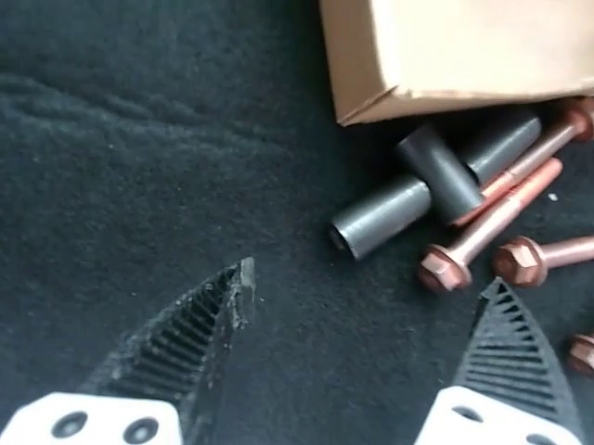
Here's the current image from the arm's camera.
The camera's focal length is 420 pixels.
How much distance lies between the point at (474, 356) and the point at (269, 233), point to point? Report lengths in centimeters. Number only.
7
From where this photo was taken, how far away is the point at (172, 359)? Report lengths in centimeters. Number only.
9
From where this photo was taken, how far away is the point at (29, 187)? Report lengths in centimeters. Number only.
13
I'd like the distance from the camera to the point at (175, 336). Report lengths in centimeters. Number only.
9
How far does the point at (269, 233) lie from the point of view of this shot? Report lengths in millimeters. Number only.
142
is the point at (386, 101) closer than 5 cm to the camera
No
